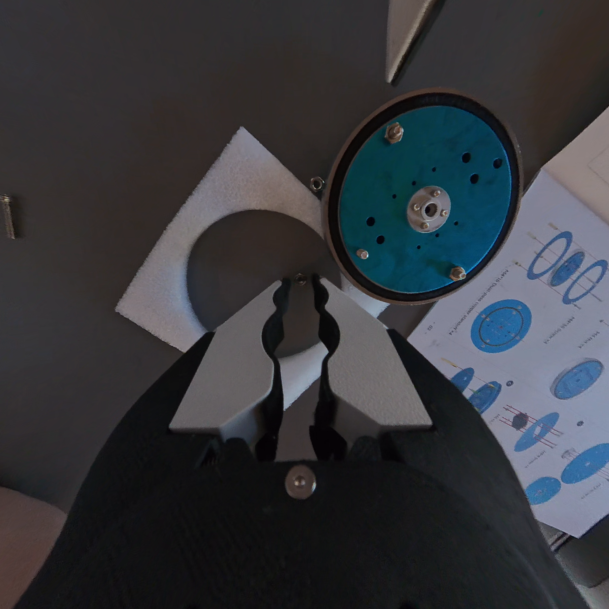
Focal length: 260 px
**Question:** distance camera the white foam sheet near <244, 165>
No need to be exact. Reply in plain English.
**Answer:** Along the camera's viewing axis, the white foam sheet near <244, 165> is 12 centimeters out.

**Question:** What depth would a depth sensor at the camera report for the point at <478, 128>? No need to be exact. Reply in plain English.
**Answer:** Measured from the camera, the point at <478, 128> is 11 centimeters away.

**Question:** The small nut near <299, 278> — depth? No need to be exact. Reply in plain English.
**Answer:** In camera coordinates, the small nut near <299, 278> has a depth of 15 centimeters.

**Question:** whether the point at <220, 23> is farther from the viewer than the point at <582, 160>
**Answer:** no

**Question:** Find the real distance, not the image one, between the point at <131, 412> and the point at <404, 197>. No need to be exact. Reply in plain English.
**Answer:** Measured point to point, the point at <131, 412> and the point at <404, 197> are 13 centimeters apart.

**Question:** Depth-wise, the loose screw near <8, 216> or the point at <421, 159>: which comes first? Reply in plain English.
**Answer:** Depth-wise, of the loose screw near <8, 216> and the point at <421, 159>, the nearer is the point at <421, 159>.

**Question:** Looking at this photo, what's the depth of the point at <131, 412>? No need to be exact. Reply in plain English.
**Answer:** The point at <131, 412> is at a depth of 7 centimeters.

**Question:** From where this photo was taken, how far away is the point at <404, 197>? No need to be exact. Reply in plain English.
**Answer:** Judging by eye, the point at <404, 197> is 12 centimeters from the camera.

